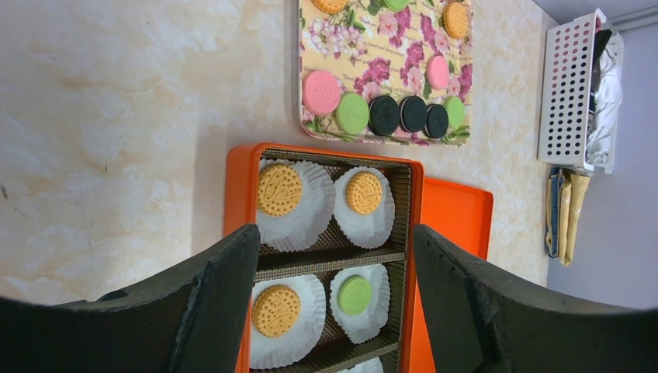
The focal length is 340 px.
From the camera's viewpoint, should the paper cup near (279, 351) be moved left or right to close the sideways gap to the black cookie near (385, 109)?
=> right
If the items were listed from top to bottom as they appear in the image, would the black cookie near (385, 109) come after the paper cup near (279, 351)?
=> no
